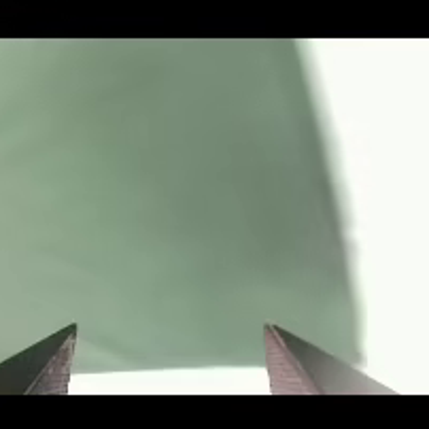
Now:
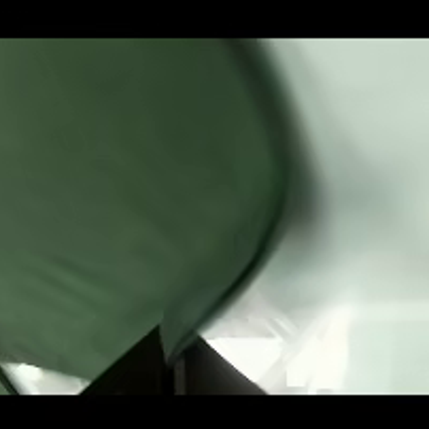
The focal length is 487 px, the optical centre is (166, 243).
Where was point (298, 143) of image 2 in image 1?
[306, 88]
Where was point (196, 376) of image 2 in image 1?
on the gripper
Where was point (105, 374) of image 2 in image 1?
on the gripper
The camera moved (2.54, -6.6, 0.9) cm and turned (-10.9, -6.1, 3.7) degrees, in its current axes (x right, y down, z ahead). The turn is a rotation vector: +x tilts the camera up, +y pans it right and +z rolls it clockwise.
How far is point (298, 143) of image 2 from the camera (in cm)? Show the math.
Match in image 1: (306, 88)
Lens distortion: small
With the camera's turn undone = (306, 88) rotated by (10.9, 6.1, -3.7) degrees = (365, -43)
Shift in y = -43 − 143 = -186 px
Pixels from centre = -43 − 243 = -286 px
Depth = (focal length × move down − pixels from centre × move ahead) ÷ shift = (487 × (-6.6) − (-286) × 0.9) ÷ (-186) = (-3214.2 − (-257.4)) ÷ (-186) = -2956.8 ÷ (-186) = 15.9 cm
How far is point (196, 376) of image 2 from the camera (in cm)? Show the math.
Match in image 1: it moves with the camera, so can't triangulate
Estimated depth ≈ 14.5 cm
